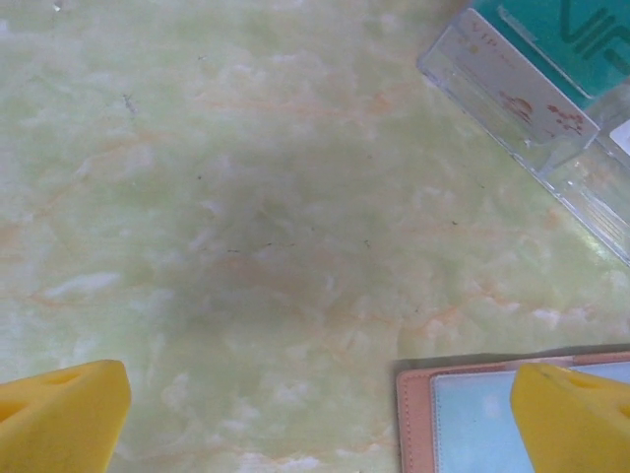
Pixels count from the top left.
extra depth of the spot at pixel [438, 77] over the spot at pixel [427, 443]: 47 mm.
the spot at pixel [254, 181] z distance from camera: 196 mm.
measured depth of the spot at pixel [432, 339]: 198 mm.
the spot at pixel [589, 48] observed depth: 198 mm.
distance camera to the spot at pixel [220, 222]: 188 mm.
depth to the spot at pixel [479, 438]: 185 mm.
